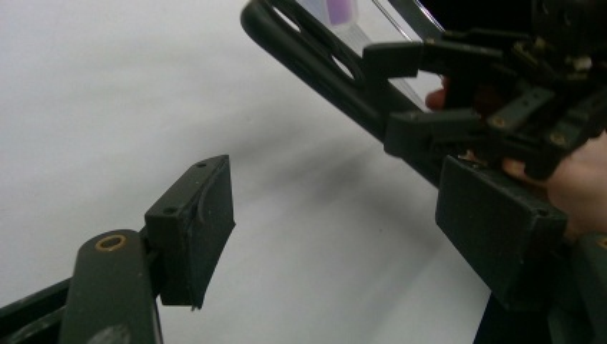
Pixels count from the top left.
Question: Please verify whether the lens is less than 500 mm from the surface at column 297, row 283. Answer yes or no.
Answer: Yes

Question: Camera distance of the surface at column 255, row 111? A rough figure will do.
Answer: Estimated at 252 mm.

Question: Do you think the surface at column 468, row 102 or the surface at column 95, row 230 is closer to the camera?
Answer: The surface at column 95, row 230 is the nearer one.

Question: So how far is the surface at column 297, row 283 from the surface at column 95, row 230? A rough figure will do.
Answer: They're about 117 mm apart.

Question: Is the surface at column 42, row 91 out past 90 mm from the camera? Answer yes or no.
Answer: Yes

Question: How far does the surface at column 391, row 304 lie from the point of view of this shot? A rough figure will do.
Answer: The surface at column 391, row 304 sits about 225 mm away.

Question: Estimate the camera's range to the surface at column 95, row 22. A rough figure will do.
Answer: It's roughly 219 mm from the lens.

